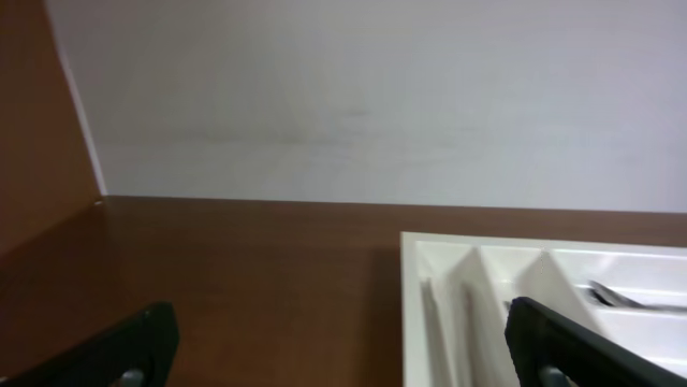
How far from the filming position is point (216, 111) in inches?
23.65

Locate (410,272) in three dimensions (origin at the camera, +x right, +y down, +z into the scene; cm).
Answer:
(7.2, 8.6, 38.2)

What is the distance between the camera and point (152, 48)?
0.568 m

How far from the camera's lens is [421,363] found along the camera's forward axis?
272 mm

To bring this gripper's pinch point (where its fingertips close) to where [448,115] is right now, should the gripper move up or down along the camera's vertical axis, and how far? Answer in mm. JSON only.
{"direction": "up", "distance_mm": 162}

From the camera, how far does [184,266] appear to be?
0.479 meters

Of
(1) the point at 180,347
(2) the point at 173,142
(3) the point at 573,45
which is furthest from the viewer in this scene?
(2) the point at 173,142

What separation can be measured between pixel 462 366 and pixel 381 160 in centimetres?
36.0

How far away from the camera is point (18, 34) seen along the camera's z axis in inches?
20.20

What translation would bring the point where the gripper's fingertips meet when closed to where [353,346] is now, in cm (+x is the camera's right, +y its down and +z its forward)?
(1.0, 12.0, 25.6)

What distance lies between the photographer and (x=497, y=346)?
31.9 cm

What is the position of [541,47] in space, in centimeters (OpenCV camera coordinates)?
(29.5, -21.9, 51.8)

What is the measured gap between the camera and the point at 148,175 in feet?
2.177

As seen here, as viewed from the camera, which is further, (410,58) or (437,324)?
(410,58)

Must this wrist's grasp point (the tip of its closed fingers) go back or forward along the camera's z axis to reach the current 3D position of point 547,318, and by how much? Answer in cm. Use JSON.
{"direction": "back", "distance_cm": 1.7}

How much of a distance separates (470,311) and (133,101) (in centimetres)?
62.9

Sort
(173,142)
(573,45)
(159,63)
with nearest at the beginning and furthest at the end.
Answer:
(573,45)
(159,63)
(173,142)

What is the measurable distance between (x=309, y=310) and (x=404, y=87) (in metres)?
0.368

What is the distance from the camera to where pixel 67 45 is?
57.7cm

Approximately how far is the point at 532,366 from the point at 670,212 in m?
0.731

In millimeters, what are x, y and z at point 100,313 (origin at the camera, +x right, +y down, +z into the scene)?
(-282, 137, 398)

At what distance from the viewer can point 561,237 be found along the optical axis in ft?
1.740

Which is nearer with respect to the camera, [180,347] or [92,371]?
[92,371]

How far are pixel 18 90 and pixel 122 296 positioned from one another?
1.191ft

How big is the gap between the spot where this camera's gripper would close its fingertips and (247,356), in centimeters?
29.4

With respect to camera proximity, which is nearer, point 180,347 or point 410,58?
point 180,347

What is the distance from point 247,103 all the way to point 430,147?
32.1 centimetres
